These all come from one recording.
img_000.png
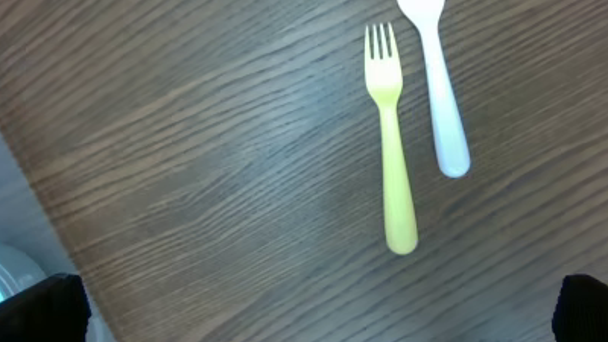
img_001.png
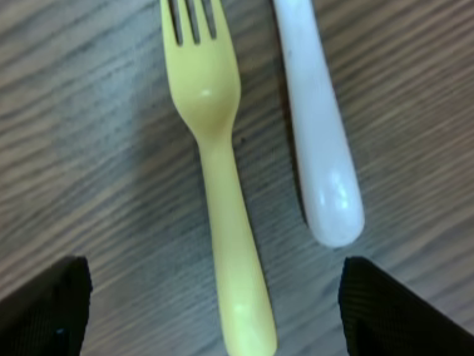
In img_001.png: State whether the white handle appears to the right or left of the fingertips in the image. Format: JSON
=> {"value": "right"}
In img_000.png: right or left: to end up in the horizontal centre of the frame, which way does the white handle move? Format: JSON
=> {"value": "left"}
